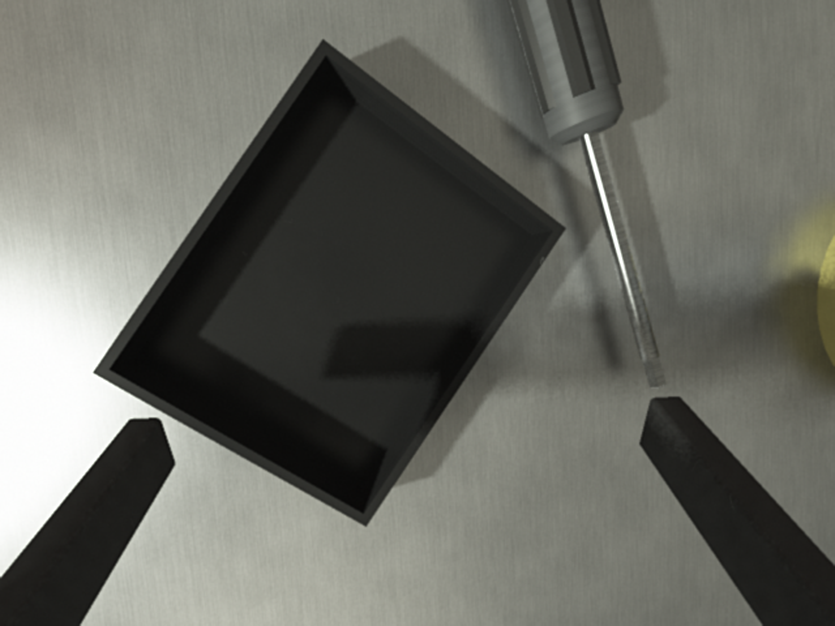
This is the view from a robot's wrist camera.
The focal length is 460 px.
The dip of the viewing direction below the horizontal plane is 79 deg.
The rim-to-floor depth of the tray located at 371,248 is 0.016 metres.
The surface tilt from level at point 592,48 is 7 deg.
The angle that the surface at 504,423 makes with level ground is 0 deg.
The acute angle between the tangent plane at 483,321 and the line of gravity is 1 deg.
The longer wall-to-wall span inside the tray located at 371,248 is 0.099 metres.
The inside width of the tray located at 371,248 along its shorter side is 0.079 metres.
